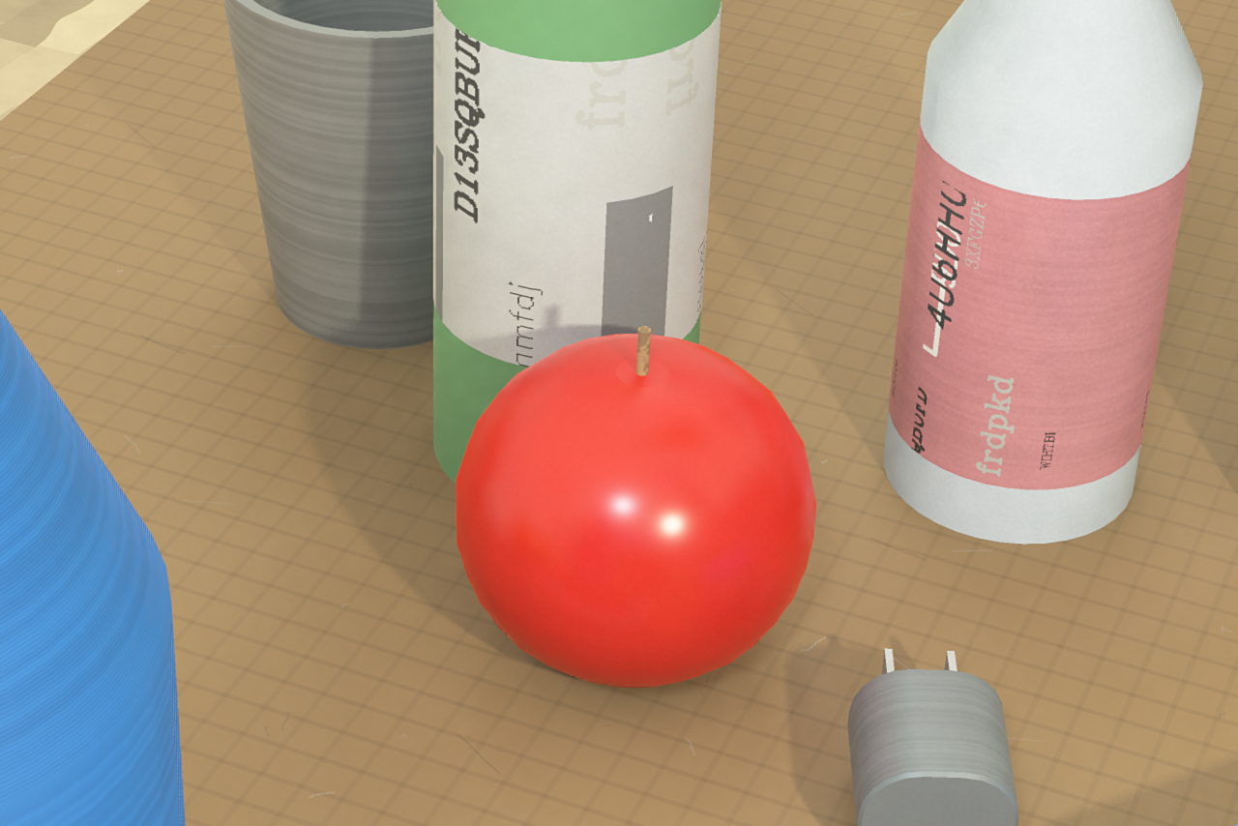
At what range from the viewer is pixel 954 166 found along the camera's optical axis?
615 mm

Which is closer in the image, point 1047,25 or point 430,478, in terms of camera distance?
point 1047,25

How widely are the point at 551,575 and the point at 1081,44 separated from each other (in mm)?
152

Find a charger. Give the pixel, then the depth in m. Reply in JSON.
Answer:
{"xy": [930, 750], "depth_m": 0.559}

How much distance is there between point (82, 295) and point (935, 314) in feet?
0.719

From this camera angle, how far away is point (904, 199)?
778 millimetres

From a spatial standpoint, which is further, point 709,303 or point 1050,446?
point 709,303

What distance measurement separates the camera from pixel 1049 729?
0.606m

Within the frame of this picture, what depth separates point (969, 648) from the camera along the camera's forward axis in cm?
62.6

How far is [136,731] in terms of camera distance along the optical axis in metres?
0.322

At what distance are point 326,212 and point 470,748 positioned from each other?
0.495 ft

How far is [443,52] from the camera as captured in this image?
0.611m

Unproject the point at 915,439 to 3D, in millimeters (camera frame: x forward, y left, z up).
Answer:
(657, -66, -6)

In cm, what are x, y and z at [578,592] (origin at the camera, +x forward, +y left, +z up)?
(57.3, 0.8, -3.5)

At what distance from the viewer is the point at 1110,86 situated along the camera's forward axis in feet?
1.958

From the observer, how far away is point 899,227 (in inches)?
30.18

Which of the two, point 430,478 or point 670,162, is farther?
point 430,478

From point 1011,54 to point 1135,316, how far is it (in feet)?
0.223
